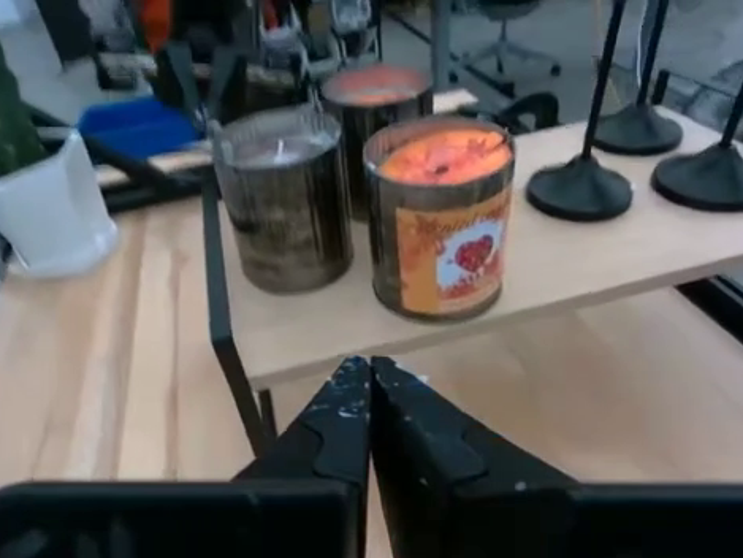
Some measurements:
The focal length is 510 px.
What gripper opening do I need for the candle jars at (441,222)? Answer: Somewhere near 7.1 cm.
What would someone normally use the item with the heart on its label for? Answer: It is a candle, normally burned to give soft light and a pleasant scent.
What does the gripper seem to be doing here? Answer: Its closed, empty jaws are in front of a shelf of household items, perhaps about to reach for one, but the exact task isn't clear.
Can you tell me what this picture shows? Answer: A dark gripper points toward a raised wooden shelf holding three candles in glass jars and several black stands with round bases, with a white pot to the left and a cluttered room behind.
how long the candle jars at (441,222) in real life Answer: 11.5 cm, roughly.
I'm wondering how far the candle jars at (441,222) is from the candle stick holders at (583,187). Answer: About 15.7 cm.
